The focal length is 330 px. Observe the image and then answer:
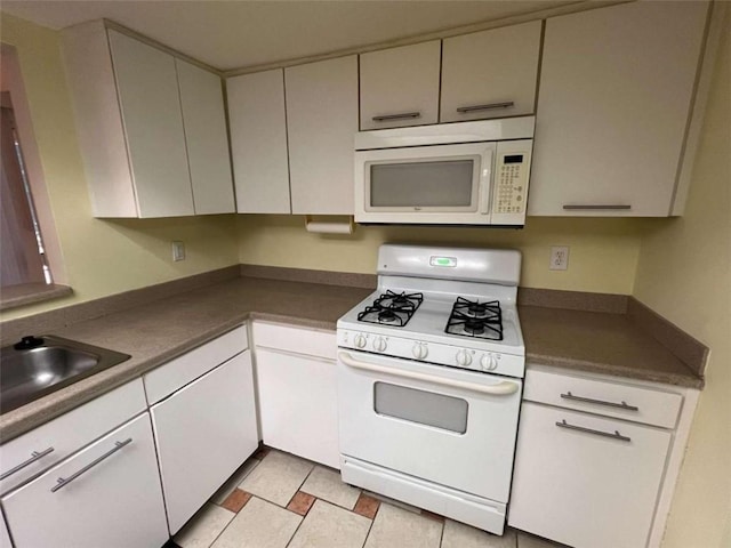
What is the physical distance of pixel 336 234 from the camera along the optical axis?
80.7 inches

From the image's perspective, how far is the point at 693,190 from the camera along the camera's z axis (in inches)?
44.4

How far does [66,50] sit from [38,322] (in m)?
1.11

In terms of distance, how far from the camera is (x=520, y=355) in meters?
1.17

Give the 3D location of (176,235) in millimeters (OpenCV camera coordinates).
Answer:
(-1097, -222, 1896)

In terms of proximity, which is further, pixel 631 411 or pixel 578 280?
pixel 578 280

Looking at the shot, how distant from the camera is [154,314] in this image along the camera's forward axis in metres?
1.58

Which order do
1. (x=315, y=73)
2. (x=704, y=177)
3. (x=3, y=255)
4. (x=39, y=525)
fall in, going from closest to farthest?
1. (x=39, y=525)
2. (x=704, y=177)
3. (x=315, y=73)
4. (x=3, y=255)

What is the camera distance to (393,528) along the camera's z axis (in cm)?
148

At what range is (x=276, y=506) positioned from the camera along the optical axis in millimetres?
1577

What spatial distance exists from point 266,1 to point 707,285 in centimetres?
174

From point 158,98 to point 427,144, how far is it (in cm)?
120

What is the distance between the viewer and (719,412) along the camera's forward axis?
0.94 meters

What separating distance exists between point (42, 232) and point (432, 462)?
6.39 feet

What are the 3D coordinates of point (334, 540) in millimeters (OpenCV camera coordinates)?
(-137, 1164, 1425)

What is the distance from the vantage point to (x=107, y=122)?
52.8 inches

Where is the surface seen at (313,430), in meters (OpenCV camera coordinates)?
(-0.27, 0.80, 1.67)

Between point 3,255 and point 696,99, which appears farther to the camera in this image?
point 3,255

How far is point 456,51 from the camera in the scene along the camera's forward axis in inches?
52.1

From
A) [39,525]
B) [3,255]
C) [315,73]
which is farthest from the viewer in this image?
[3,255]

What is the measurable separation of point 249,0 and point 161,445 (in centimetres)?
165

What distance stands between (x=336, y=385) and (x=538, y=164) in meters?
1.30

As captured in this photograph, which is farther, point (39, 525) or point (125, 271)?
point (125, 271)
